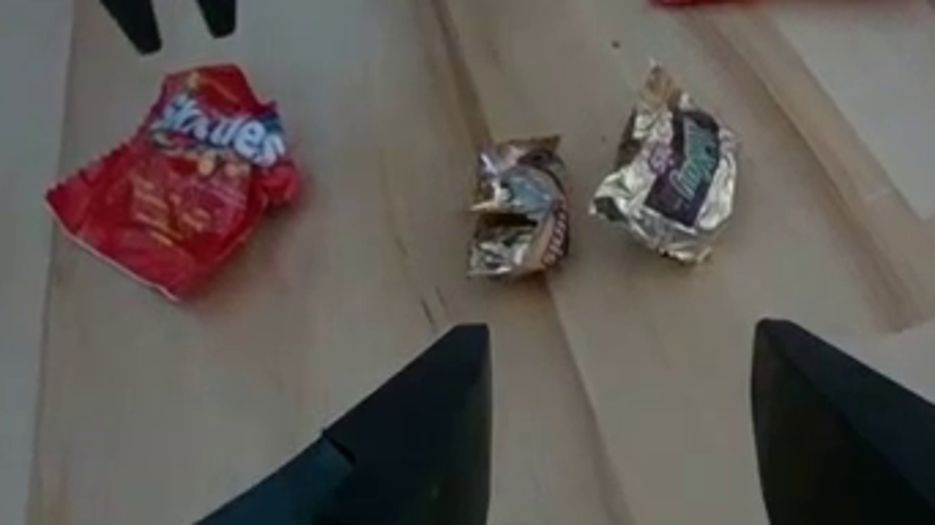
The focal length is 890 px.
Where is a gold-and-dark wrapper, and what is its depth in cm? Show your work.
Pixel: (662, 192)
Endpoints: (621, 142), (733, 193)
Span in pixels = sqrt((733 - 621)^2 + (193 - 142)^2) = 123 px
Real span: about 3.1 cm
Depth = focal length * real span / span in pixels = 890 * 3.1 / 123 = 22.4 cm
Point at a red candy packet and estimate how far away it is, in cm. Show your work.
Pixel: (165, 203)
Endpoints: (106, 259), (266, 103)
Span in pixels = sqrt((266 - 106)^2 + (259 - 103)^2) = 223 px
Real span: about 6.5 cm
Depth = focal length * real span / span in pixels = 890 * 6.5 / 223 = 25.9 cm
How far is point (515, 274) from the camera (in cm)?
22.3
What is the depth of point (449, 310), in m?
0.229
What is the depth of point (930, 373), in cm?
19.5
